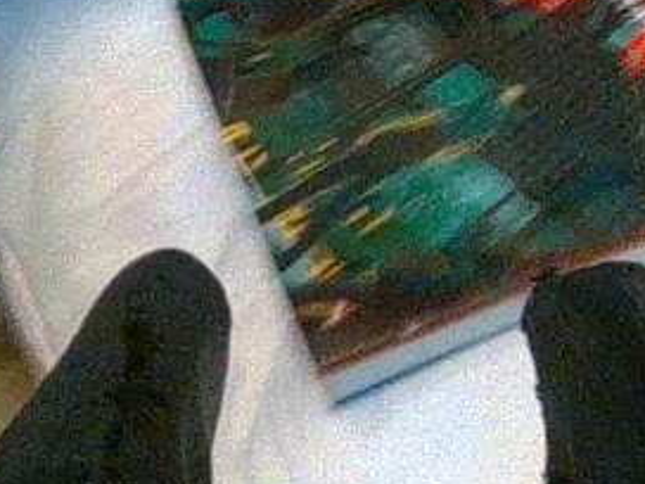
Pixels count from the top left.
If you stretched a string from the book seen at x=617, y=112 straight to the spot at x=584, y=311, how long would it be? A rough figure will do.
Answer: 6 inches
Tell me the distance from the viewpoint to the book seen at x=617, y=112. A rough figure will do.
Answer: 9 inches
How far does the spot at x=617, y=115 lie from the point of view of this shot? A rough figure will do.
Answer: 9 inches
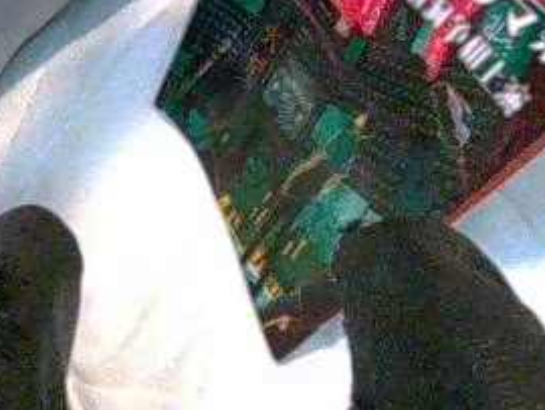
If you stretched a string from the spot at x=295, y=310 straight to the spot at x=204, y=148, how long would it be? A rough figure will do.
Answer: 3 inches
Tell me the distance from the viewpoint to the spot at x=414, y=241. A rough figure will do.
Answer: 4 inches
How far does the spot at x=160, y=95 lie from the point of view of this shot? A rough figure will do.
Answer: 14 inches
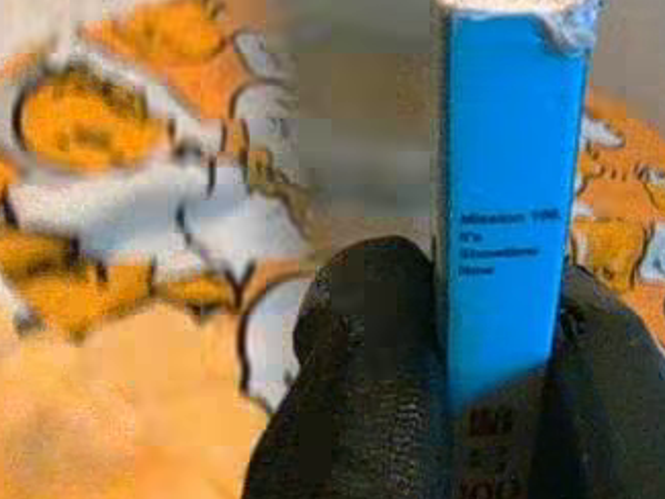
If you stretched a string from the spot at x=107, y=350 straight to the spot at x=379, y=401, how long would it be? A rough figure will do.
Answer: 16 inches
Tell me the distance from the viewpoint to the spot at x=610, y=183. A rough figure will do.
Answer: 38 inches
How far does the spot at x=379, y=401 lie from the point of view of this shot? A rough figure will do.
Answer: 3 inches
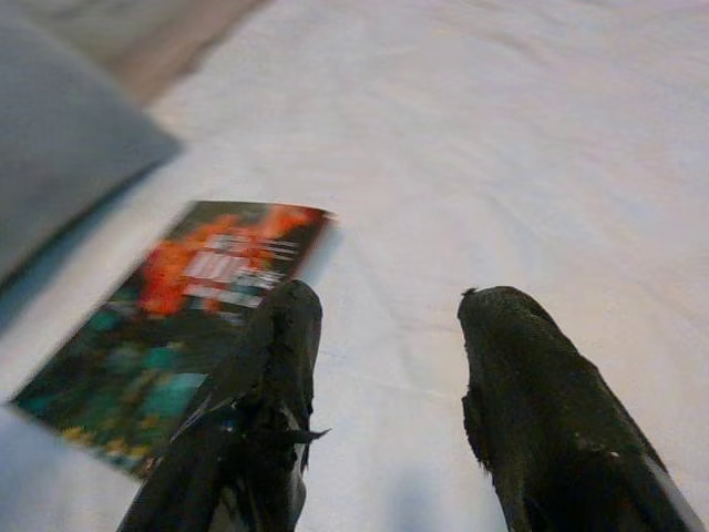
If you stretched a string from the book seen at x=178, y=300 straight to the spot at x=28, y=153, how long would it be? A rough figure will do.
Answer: 8 inches
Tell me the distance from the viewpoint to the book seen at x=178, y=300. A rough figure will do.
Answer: 12 inches
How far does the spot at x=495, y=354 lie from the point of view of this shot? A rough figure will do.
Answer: 3 inches
